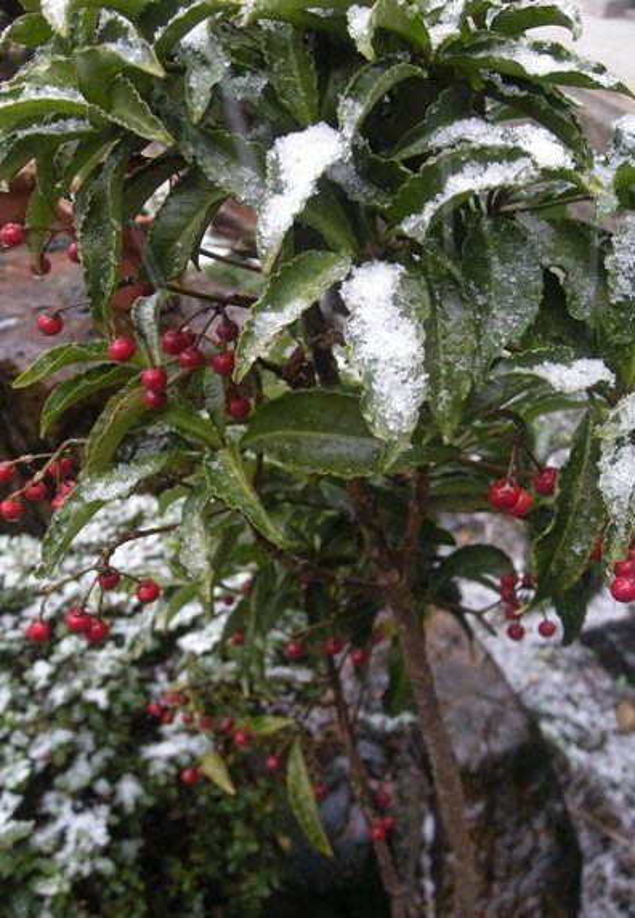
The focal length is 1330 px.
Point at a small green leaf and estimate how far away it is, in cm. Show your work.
Pixel: (573, 516)
Endpoints: (554, 591), (590, 414)
Apparent span = sqrt((590 - 554)^2 + (591 - 414)^2) = 181 px
Real span ≈ 5.8 cm
Distance = focal length * real span / apparent span = 1330 * 5.8 / 181 = 42.6 cm
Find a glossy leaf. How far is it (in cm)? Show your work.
Pixel: (287, 301)
Endpoints: (234, 374), (331, 252)
Apparent span = sqrt((331 - 234)^2 + (374 - 252)^2) = 156 px
Real span ≈ 4.3 cm
Distance = focal length * real span / apparent span = 1330 * 4.3 / 156 = 36.7 cm
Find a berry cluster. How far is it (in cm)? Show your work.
Pixel: (517, 604)
Endpoints: (507, 572), (541, 636)
Apparent span = sqrt((541 - 507)^2 + (636 - 572)^2) = 72 px
Real span ≈ 3.1 cm
Distance = focal length * real span / apparent span = 1330 * 3.1 / 72 = 57.3 cm
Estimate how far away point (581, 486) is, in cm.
42.1
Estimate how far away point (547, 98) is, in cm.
40.1
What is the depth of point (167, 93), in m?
0.39
